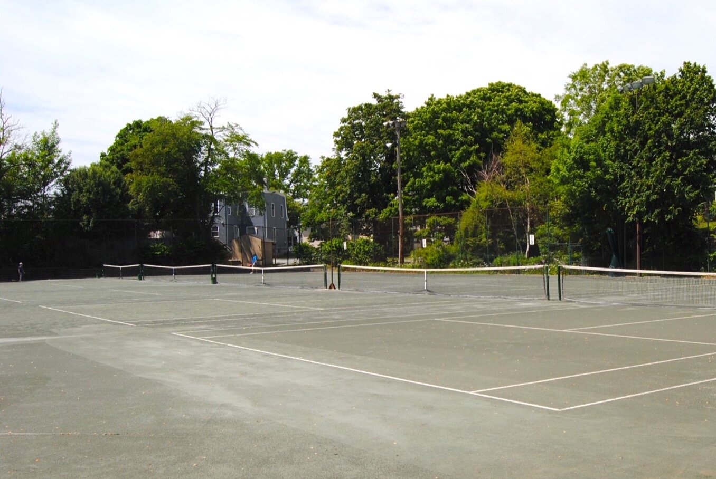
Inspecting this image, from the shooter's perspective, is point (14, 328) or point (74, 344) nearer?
point (74, 344)

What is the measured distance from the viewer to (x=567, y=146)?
50531mm

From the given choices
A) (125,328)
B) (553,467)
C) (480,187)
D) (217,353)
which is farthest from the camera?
(480,187)

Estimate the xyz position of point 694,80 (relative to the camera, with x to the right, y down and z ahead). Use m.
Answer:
(16.70, -7.87, 37.62)

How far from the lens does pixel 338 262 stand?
2248 inches

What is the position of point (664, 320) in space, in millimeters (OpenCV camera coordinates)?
(6803, 1799, 16828)

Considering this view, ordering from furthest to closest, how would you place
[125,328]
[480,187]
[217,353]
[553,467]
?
[480,187] → [125,328] → [217,353] → [553,467]

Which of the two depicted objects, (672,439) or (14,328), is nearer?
(672,439)

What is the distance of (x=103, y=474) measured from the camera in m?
5.66

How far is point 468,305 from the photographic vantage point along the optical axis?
22.2m

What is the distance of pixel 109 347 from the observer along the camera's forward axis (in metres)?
13.8

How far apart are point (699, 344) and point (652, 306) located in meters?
8.20

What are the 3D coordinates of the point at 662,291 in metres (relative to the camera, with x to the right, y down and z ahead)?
(10.55, 1.80, 26.23)

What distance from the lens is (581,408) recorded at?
7.81m

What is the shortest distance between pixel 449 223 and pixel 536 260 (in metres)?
7.64

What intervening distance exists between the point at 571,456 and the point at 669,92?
36.3 m

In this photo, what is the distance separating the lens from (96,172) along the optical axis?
198ft

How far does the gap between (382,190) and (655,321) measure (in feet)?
155

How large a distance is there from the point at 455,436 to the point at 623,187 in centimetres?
3484

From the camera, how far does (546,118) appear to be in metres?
60.2

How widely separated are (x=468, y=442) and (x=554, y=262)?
38031 mm

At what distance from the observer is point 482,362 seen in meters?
11.2

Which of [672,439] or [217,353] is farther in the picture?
[217,353]
